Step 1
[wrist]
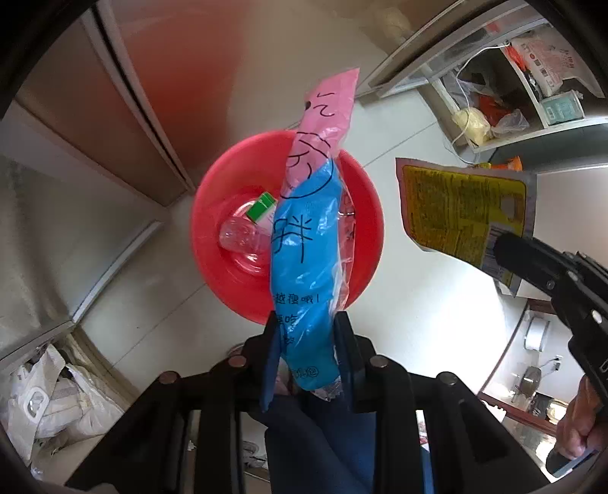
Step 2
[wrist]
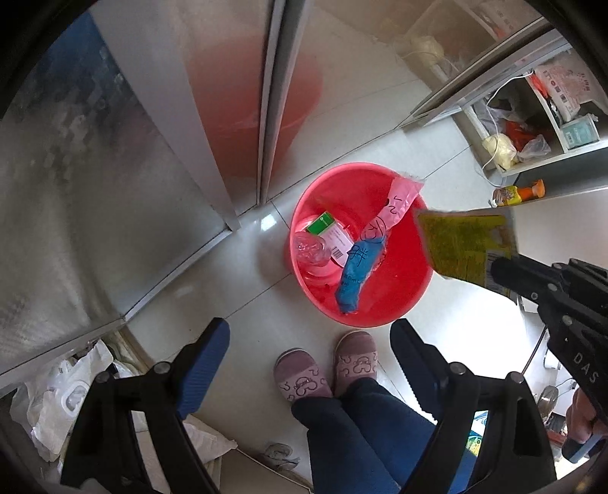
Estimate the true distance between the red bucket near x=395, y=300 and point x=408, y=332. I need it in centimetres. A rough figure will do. A string stretched from the red bucket near x=395, y=300 to point x=408, y=332 would measure 25 cm.
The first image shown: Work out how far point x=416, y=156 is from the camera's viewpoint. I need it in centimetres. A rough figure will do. Along the camera's viewing axis, point x=416, y=156 is 61 cm out.
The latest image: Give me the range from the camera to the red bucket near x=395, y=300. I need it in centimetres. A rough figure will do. The red bucket near x=395, y=300 appears at a camera distance of 31 cm.
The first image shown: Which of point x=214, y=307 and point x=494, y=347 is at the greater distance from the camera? From the camera's viewpoint, the farther of point x=214, y=307 and point x=494, y=347 is point x=494, y=347.
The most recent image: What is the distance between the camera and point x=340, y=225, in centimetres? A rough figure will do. Seen from the camera, point x=340, y=225 lies at a depth of 43 cm.
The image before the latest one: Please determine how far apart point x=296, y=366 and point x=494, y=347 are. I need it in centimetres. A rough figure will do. Going straight from point x=296, y=366 to point x=494, y=347 covers 113 cm.
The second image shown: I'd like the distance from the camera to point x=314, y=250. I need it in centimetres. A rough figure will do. Point x=314, y=250 appears at a camera distance of 42 cm.
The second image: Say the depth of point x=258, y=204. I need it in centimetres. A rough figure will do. The camera is separated from point x=258, y=204 by 45 cm.
